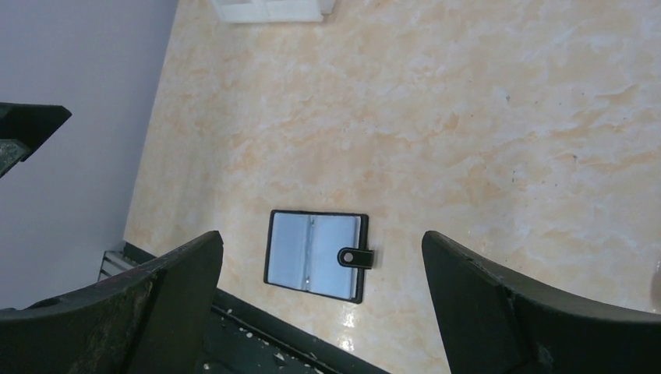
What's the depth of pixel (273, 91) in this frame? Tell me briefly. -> It's roughly 21.1 inches from the lens.
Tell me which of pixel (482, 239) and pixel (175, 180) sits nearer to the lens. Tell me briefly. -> Pixel (482, 239) is the nearer one.
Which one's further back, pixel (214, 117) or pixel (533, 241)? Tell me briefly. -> Pixel (214, 117) is deeper.
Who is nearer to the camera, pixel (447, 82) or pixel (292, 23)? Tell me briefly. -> That would be pixel (447, 82).
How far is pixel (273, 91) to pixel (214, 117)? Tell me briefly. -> roughly 5.8 inches
